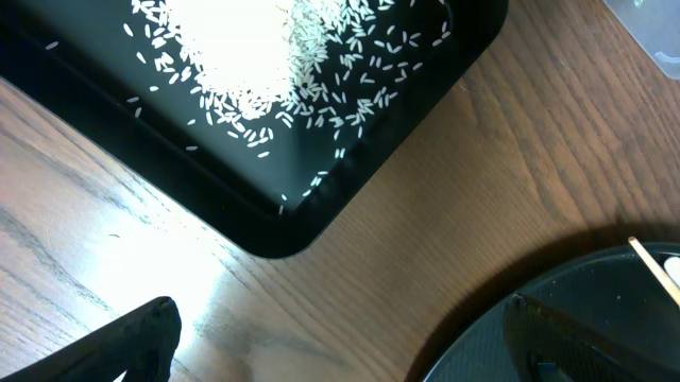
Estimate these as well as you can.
Operator: In this image, which way should the gripper move vertically to get farther from the shallow black tray at <60, 75>? Answer up or down.
Robot: down
Operator: Would a person carrying the wooden chopstick at <639, 247> over to the shallow black tray at <60, 75> have to move it toward the right or the left side of the photo?
Robot: left
Operator: In the image, does the wooden chopstick at <639, 247> appear up or down from the shallow black tray at <60, 75>?
Robot: down
